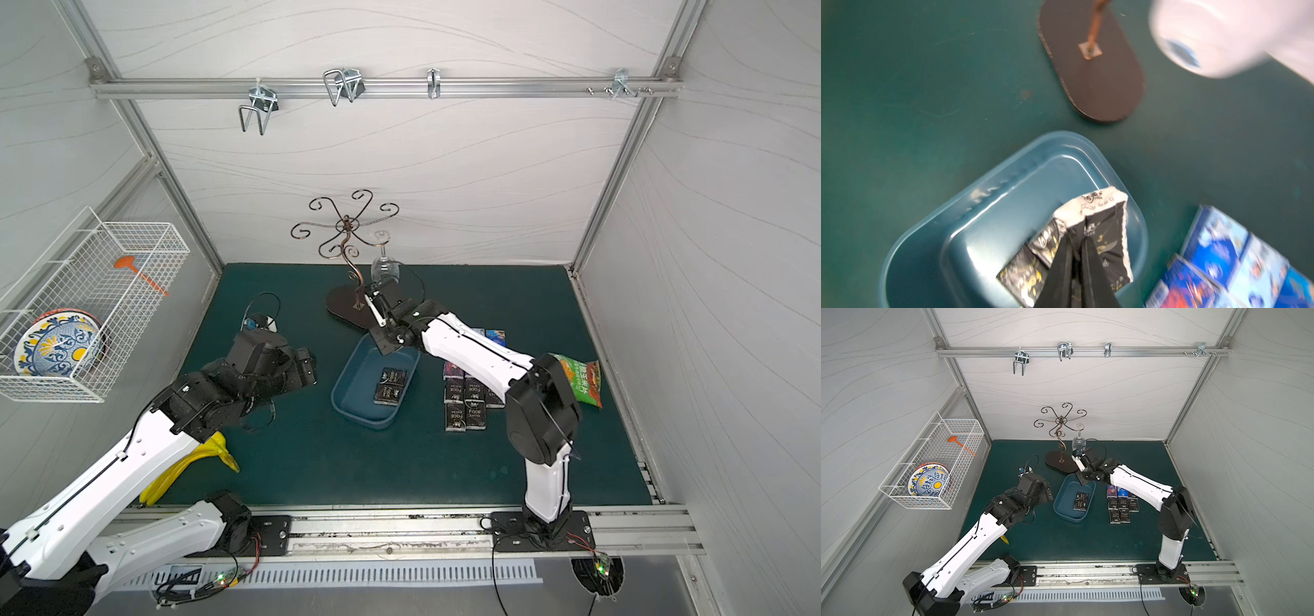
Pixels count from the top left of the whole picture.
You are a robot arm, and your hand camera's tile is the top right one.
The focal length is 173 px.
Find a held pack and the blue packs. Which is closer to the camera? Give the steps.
Held pack: pixel (1096, 210), depth: about 9.6 cm
Blue packs: pixel (1215, 256), depth: about 22.4 cm
Comparison: 9.6 < 22.4
Closer: held pack
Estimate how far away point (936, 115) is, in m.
0.258
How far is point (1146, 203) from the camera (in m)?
0.253
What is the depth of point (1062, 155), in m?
0.259
